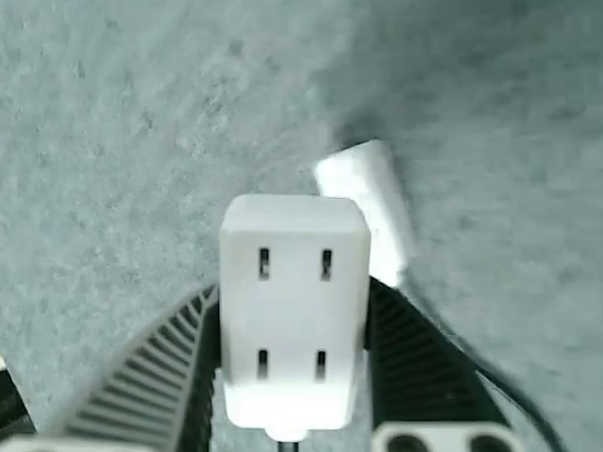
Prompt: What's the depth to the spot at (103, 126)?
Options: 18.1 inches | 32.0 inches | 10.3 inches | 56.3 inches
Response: 10.3 inches

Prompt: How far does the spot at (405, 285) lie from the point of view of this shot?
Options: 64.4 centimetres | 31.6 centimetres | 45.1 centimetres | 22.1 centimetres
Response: 22.1 centimetres

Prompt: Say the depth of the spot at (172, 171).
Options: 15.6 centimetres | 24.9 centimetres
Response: 24.9 centimetres

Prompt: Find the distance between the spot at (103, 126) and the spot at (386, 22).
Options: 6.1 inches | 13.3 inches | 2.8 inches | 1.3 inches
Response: 6.1 inches

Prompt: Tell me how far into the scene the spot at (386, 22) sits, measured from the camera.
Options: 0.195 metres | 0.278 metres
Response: 0.195 metres

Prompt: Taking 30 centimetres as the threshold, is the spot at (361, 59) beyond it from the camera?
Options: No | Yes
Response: No

